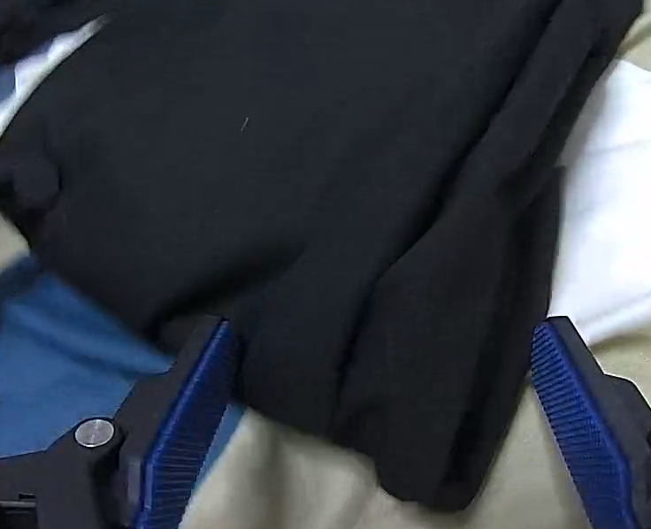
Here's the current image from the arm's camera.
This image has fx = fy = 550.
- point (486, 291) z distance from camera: 4.9 in
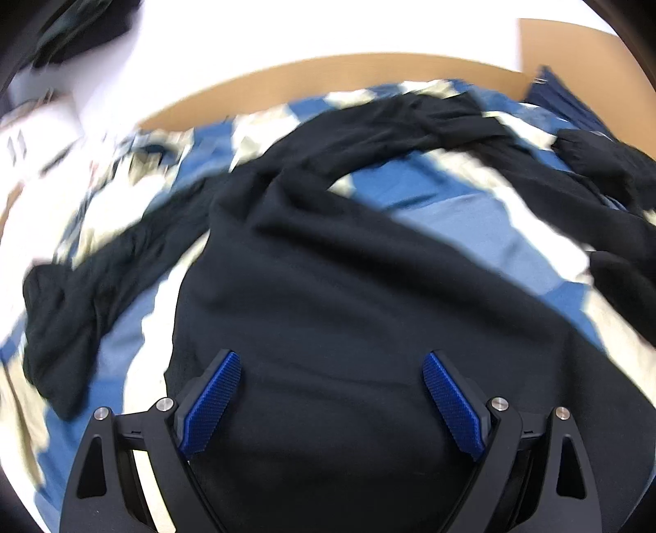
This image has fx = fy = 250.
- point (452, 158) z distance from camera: 12.4 in
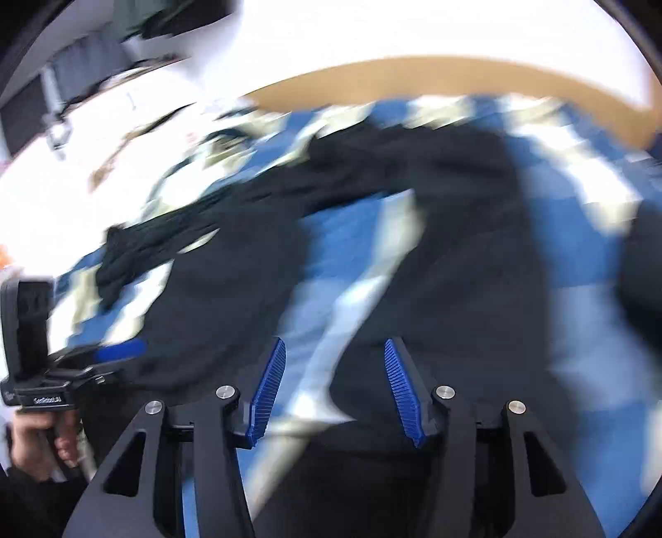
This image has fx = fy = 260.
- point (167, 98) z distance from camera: 36.5 in
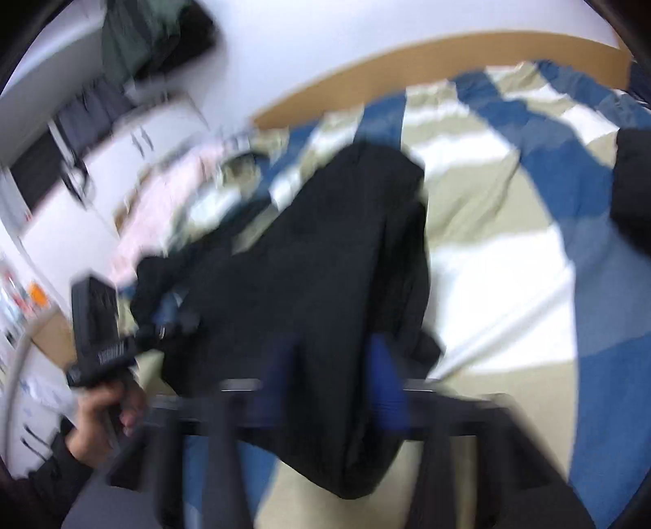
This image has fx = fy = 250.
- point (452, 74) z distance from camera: 23.0 in
